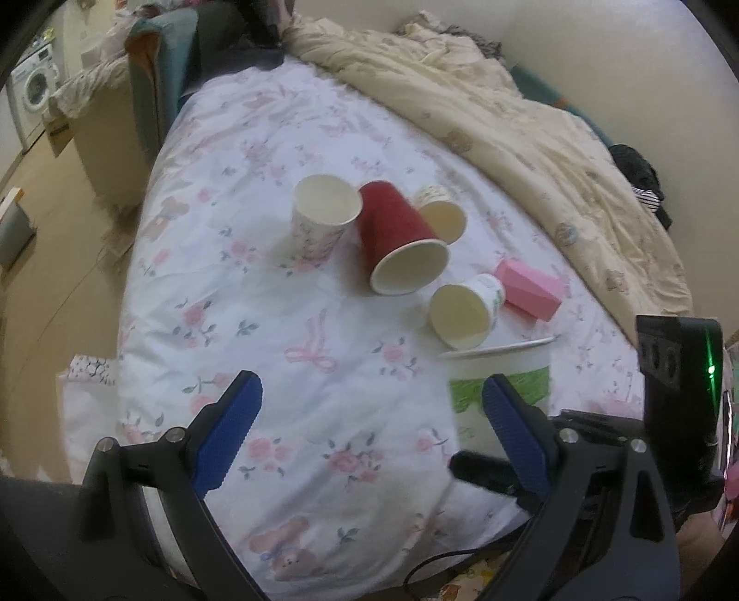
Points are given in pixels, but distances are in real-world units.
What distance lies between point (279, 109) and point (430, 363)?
49.3 cm

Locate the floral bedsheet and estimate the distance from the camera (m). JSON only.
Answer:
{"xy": [277, 300], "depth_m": 0.268}

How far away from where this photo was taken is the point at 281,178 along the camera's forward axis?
0.34 meters

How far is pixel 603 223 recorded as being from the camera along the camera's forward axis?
1.721 ft

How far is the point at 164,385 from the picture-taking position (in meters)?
0.18

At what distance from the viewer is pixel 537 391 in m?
0.13

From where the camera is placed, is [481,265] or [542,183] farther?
[542,183]

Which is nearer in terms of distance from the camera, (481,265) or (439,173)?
(481,265)

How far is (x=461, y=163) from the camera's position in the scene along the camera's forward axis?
50.4 cm

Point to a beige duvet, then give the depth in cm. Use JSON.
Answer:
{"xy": [531, 129], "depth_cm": 65.6}

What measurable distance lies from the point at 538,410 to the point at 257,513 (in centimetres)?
20.7

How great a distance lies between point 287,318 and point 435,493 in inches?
8.55

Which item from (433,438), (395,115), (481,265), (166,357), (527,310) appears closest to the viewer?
(166,357)

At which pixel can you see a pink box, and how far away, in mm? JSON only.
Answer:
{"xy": [531, 296], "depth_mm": 340}

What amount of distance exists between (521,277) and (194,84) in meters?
0.67

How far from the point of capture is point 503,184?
49.2 centimetres

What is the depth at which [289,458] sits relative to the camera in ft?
0.64

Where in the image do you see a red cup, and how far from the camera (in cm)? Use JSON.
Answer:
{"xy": [399, 245], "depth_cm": 25.8}

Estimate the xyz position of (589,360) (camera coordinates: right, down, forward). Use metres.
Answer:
(0.352, 0.102, 0.352)

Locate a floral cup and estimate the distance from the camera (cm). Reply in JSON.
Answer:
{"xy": [323, 217], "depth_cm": 25.2}

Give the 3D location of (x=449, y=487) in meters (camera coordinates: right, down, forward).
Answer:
(0.073, 0.178, 0.216)

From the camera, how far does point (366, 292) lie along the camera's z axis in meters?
0.31
